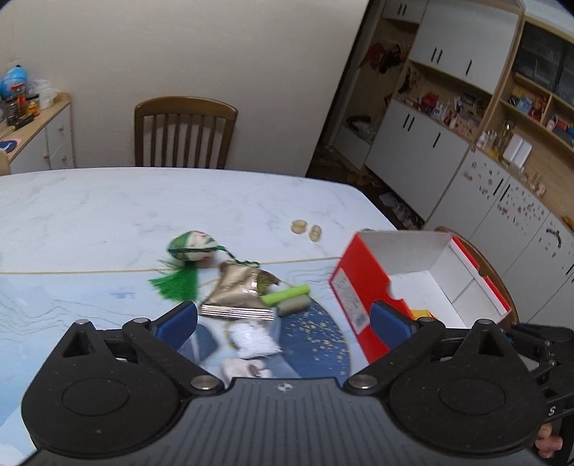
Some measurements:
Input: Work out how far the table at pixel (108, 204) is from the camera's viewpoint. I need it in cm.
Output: around 42.6 centimetres
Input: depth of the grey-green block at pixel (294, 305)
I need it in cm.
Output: around 36.5 centimetres
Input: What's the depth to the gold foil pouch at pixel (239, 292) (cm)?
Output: around 33.1 centimetres
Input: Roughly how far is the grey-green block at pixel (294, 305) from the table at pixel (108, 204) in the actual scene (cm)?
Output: around 38.5 centimetres
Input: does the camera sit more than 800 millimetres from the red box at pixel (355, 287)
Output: no
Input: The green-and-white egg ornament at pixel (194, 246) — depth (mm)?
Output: around 353 millimetres
